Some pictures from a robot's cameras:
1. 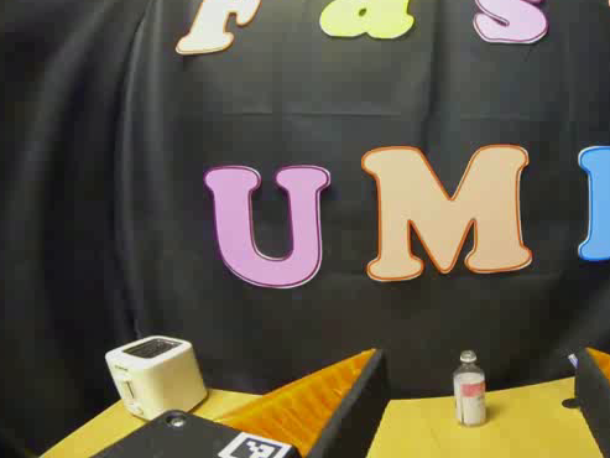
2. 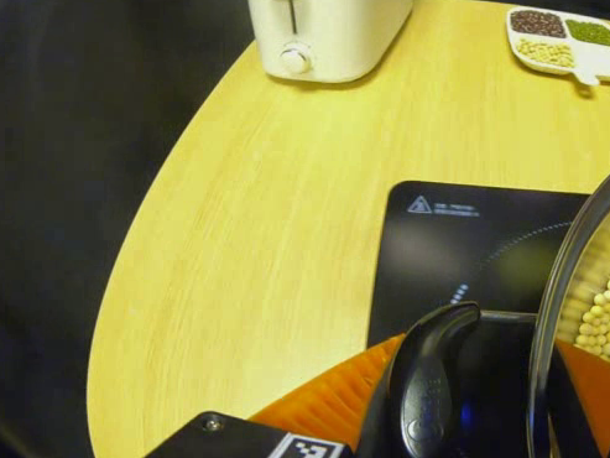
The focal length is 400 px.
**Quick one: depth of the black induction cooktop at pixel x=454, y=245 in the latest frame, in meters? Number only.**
0.208

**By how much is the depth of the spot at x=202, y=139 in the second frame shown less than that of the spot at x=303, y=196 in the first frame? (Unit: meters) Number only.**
0.479

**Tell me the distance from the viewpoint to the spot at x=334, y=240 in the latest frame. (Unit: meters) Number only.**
0.281

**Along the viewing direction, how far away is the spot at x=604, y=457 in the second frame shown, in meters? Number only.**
0.053

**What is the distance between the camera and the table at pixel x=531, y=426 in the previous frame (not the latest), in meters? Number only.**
0.572

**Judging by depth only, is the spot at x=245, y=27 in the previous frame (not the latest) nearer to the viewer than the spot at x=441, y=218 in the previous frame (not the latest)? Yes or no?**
No.

